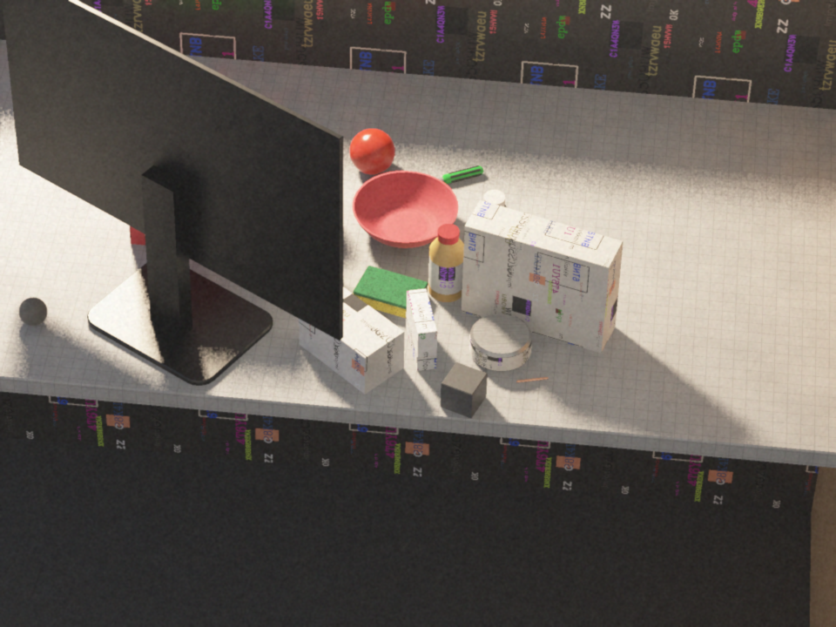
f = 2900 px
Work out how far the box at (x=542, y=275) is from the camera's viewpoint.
12.9 ft
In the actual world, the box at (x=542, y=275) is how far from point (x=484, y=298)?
0.4 ft
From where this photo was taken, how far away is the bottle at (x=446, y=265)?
13.1 ft
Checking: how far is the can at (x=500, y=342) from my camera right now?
13.0 ft
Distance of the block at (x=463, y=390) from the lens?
12.7 ft
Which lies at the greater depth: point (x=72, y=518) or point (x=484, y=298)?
point (x=72, y=518)
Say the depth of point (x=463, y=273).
13.1 ft
